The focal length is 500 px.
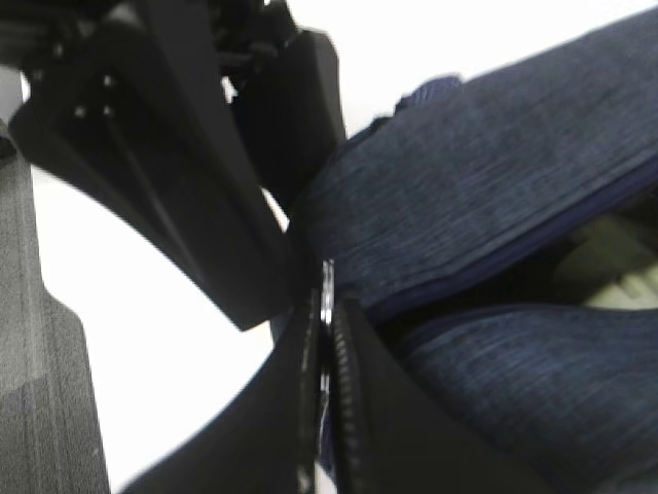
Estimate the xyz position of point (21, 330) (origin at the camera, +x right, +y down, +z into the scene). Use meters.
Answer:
(-0.833, 0.276, 1.365)

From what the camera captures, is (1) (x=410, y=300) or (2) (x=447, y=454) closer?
(2) (x=447, y=454)

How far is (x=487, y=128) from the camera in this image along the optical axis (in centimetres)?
15.9

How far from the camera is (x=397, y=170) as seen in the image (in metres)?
0.163

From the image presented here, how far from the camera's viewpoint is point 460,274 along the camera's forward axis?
0.479 feet

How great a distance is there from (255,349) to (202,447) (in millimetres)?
286

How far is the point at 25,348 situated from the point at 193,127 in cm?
147.8

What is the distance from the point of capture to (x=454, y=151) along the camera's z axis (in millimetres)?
159

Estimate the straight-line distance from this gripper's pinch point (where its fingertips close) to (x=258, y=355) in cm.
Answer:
23.3

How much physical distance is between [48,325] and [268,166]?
1.405m

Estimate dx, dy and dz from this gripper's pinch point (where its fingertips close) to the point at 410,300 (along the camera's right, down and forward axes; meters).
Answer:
(0.024, -0.004, 0.026)

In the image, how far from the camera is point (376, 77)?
0.496 metres

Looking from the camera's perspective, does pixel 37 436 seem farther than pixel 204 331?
Yes

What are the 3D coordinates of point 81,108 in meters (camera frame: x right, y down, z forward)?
(-0.058, -0.028, 0.117)

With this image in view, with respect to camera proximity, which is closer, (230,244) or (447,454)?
(447,454)

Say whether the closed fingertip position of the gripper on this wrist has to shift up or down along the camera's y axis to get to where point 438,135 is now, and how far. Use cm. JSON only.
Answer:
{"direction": "up", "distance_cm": 5.5}

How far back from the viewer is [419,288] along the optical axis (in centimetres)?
14.7

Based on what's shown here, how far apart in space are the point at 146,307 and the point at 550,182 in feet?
1.027

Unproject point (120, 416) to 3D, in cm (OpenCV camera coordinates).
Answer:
(-13.7, 12.2, 33.0)

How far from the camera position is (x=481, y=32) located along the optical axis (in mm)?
513

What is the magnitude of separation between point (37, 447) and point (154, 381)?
106.5 centimetres

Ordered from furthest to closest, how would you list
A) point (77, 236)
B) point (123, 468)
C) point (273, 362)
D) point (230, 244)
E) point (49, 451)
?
point (49, 451) → point (77, 236) → point (123, 468) → point (230, 244) → point (273, 362)

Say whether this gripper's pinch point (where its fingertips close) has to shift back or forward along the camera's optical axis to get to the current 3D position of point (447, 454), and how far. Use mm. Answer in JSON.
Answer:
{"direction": "back", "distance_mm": 58}

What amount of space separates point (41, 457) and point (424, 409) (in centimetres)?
135.0

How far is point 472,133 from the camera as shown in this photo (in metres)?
0.160

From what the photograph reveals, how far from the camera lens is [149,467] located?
12.13 inches

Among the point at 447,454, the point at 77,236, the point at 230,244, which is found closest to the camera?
the point at 447,454
